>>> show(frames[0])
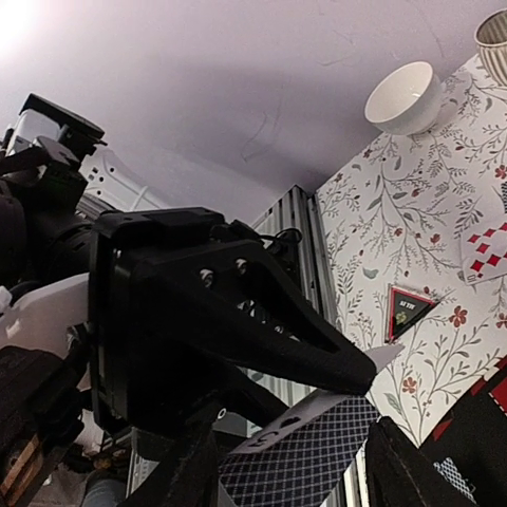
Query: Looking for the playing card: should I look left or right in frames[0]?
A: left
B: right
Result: B
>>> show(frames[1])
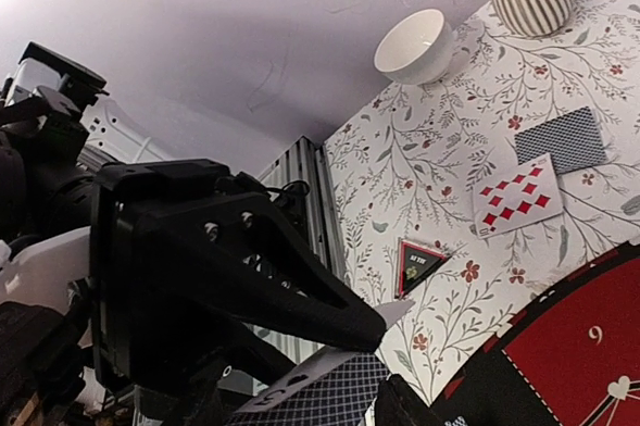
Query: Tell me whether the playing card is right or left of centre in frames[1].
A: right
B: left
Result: A
